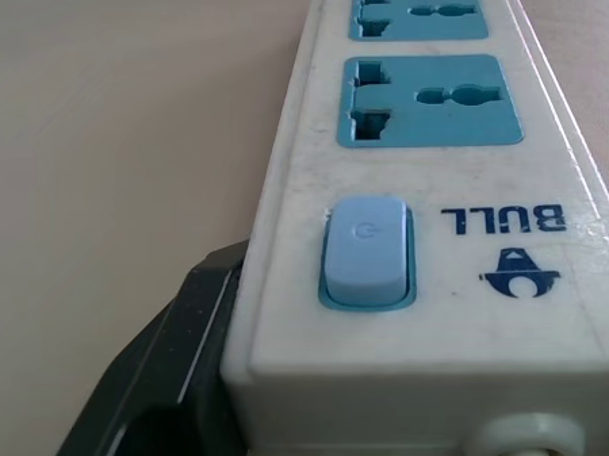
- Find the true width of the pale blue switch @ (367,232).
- 11mm.
